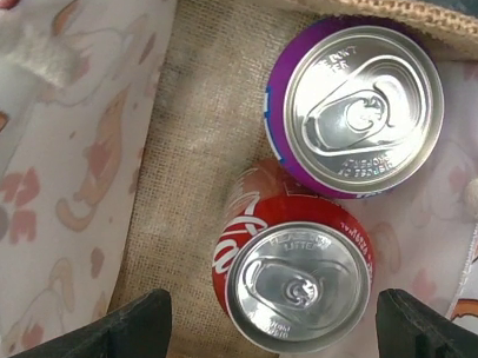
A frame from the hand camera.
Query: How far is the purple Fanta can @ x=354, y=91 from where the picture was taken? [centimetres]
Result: The depth is 15 cm.
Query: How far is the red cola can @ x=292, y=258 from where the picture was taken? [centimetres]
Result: The depth is 17 cm.
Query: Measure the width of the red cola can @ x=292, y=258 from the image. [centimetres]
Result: 6 cm, roughly.
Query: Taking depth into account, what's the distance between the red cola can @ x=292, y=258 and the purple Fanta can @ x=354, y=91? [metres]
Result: Close to 0.06 m.
